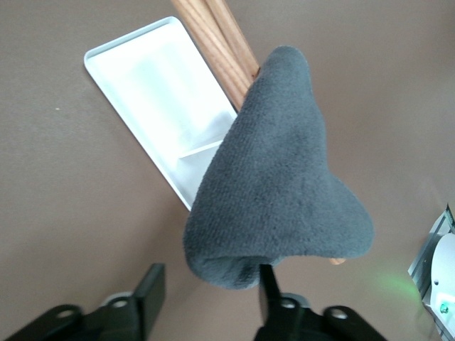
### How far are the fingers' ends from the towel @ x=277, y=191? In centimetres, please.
6.7 centimetres

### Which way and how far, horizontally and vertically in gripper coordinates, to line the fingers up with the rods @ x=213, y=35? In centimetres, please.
left: 0.1 centimetres, up: 15.7 centimetres

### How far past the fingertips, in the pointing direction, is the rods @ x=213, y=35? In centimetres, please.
4.4 centimetres

